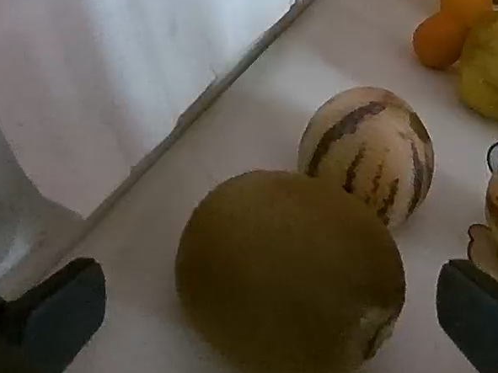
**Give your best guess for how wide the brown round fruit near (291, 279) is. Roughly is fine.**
58 mm

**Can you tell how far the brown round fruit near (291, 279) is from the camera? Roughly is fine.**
141 mm

